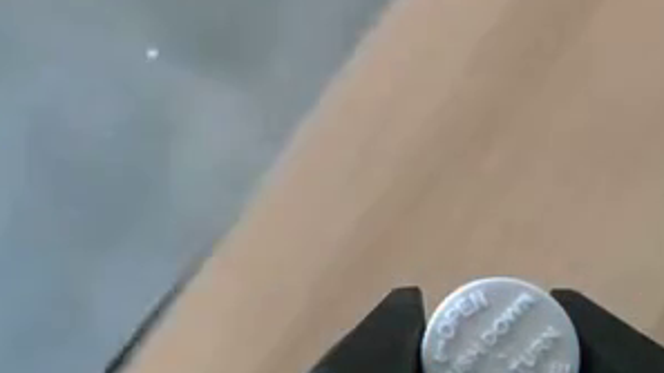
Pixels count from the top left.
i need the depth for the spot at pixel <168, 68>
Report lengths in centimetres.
The camera is 143.1 cm from the spot at pixel <168, 68>.
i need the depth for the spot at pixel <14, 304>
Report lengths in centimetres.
The camera is 134.0 cm from the spot at pixel <14, 304>.
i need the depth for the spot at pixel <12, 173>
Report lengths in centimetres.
The camera is 143.3 cm from the spot at pixel <12, 173>.
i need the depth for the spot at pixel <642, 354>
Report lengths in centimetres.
The camera is 7.8 cm from the spot at pixel <642, 354>.
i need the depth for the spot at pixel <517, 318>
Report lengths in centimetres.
The camera is 8.4 cm from the spot at pixel <517, 318>.
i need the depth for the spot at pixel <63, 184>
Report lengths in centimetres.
The camera is 139.8 cm from the spot at pixel <63, 184>.
